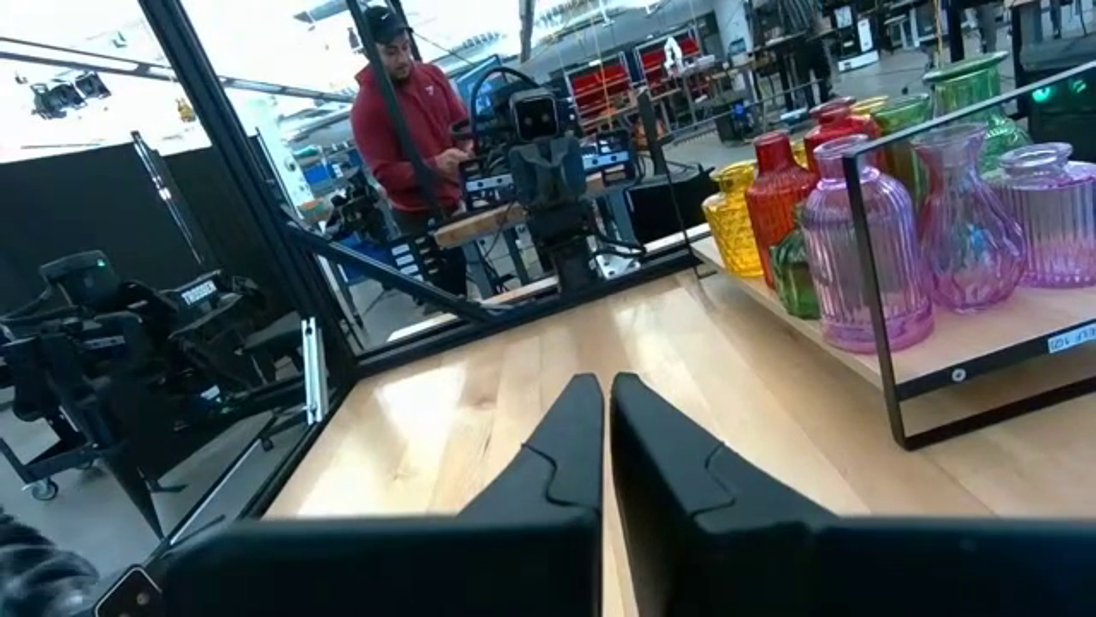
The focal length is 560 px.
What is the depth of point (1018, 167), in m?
0.31
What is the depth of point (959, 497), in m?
0.27
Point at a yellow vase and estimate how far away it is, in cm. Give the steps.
Position in the image: (725, 206)
Endpoints: (726, 166), (734, 272)
Size in pixels = sqrt((734 - 726)**2 + (272 - 166)**2) = 106 px
Actual size ~ 10.0 cm
Depth = focal length * actual size / size in pixels = 560 * 10.0 / 106 = 52.8 cm
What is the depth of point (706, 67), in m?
3.77
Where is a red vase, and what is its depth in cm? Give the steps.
Position in the image: (778, 191)
Endpoints: (768, 283), (788, 138)
Size in pixels = sqrt((788 - 768)**2 + (283 - 138)**2) = 146 px
Actual size ~ 11.9 cm
Depth = focal length * actual size / size in pixels = 560 * 11.9 / 146 = 45.6 cm
